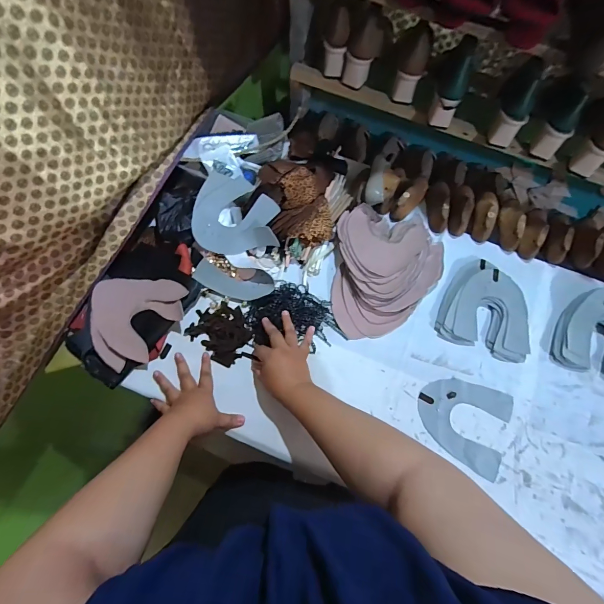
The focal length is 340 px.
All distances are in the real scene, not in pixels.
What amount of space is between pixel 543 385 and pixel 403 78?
2.261ft

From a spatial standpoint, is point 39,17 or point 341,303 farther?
point 341,303

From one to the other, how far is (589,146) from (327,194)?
0.53 metres

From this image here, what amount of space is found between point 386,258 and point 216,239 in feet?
1.14

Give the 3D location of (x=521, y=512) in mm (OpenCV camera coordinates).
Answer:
(365, 349, 565)

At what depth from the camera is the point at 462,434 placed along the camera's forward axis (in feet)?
2.01

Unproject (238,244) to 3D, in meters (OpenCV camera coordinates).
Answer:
(-0.133, -0.120, 0.712)

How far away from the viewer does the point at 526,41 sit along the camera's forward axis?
1.823 ft

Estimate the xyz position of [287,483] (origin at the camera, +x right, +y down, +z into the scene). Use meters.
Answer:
(-0.051, 0.639, 1.197)

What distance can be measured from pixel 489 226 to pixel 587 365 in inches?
13.13

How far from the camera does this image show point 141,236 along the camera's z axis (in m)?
0.74

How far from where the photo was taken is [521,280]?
723 millimetres

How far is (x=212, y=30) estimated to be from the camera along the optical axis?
0.72 meters

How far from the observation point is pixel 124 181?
647 mm

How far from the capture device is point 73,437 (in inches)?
35.91

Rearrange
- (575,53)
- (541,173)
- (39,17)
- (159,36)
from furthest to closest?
1. (541,173)
2. (159,36)
3. (575,53)
4. (39,17)

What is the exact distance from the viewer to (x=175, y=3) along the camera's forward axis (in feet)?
2.03

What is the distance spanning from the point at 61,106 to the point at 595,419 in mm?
1042

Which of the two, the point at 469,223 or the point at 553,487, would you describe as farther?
the point at 469,223

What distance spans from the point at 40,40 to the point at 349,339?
646 millimetres

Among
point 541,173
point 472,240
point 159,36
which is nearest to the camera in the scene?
point 159,36

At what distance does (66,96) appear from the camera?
508 millimetres
